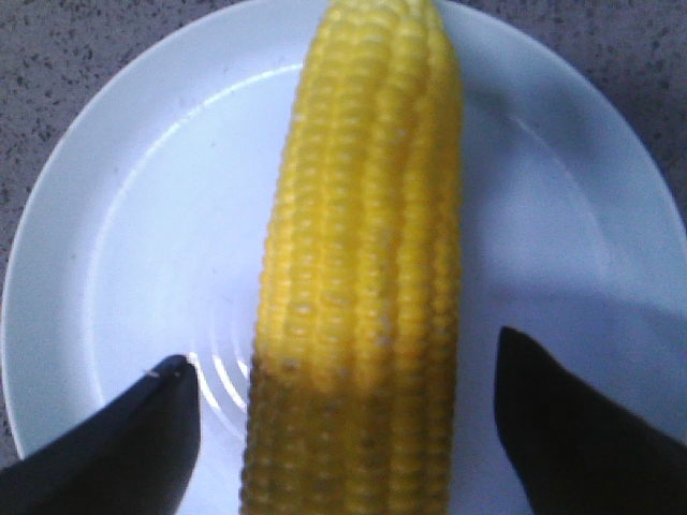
The left/right displacement of the plate seen at (130, 247) relative to the tool tip is 7 centimetres to the left.
The gap from the gripper tips to the corn seen at (360, 269) is around 3 centimetres.
The scene depth at the plate seen at (130, 247) is 17 centimetres.
